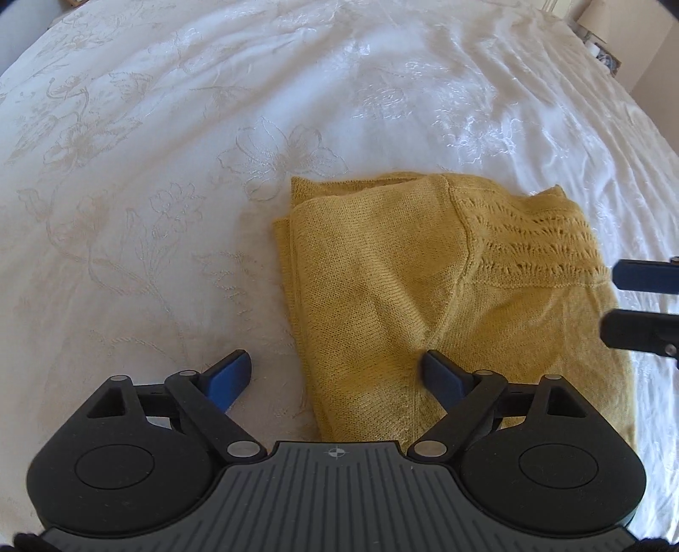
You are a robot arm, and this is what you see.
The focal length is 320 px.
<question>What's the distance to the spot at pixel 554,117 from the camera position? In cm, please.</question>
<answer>28.1</answer>
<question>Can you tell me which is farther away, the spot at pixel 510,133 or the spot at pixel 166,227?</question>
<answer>spot at pixel 510,133</answer>
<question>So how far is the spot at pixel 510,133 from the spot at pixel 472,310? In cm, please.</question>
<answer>20.2</answer>
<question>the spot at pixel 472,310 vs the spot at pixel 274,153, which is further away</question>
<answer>spot at pixel 274,153</answer>
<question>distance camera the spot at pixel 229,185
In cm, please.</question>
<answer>16.6</answer>
